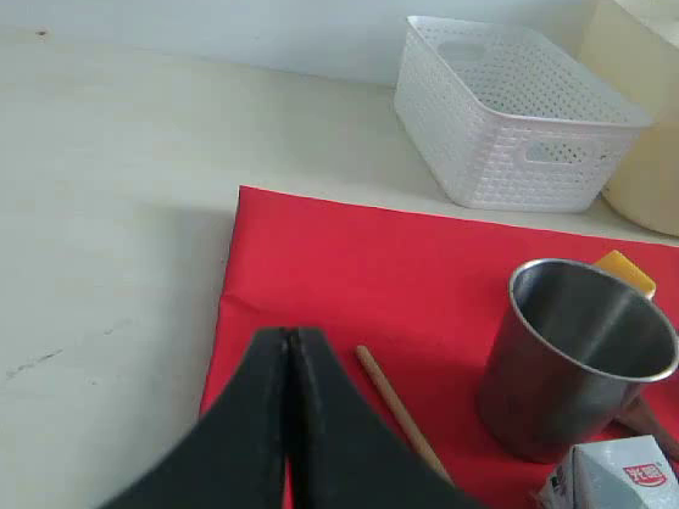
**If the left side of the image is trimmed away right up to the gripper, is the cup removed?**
no

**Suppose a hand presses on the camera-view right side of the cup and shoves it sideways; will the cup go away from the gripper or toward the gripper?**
toward the gripper

